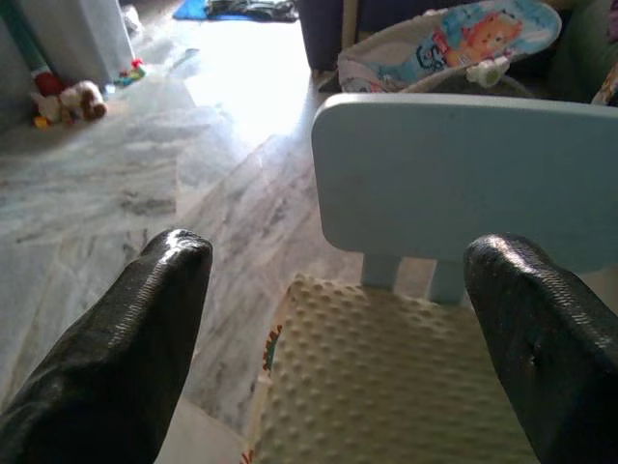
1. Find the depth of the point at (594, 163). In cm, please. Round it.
About 39 centimetres.
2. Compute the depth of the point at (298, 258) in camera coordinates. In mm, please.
About 1076 millimetres.
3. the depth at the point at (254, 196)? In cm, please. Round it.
About 123 centimetres.
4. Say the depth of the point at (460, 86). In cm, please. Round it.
About 121 centimetres.
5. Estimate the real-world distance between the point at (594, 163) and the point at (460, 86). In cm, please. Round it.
About 92 centimetres.
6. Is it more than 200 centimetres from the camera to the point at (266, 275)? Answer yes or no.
No.
